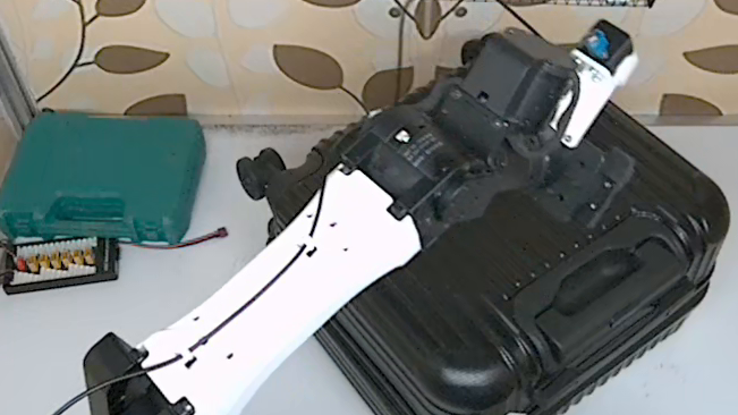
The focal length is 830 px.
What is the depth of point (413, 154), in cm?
52.7
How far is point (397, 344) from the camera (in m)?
0.78
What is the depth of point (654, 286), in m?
0.82
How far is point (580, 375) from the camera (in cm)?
81.2
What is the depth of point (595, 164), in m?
0.64
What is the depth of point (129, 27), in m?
1.15
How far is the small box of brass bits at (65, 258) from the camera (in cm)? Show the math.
True size ≈ 13.8 cm
Edge pixels: (10, 267), (120, 250)
Size in the image = sqrt((120 - 10)^2 + (267 - 250)^2) = 111 px
Distance = focal length * true size / size in the image = 830 * 13.8 / 111 = 103.2 cm
